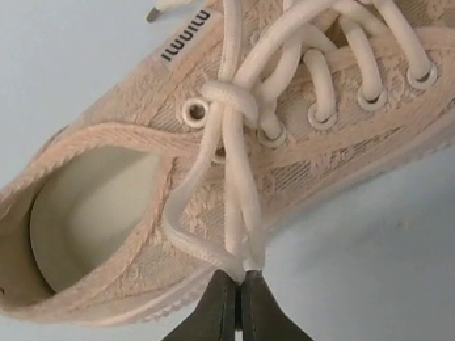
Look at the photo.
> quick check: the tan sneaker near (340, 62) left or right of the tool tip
right
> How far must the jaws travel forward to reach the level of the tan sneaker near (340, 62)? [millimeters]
52 mm
